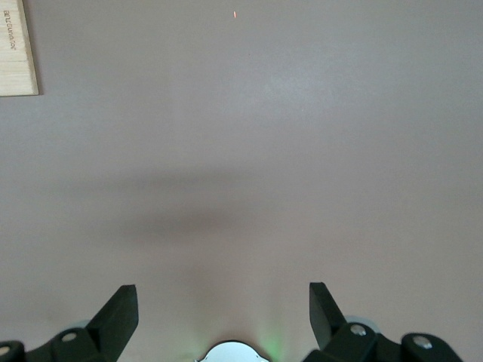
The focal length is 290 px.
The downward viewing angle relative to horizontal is 79 degrees.
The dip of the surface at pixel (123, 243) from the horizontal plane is 0 degrees.
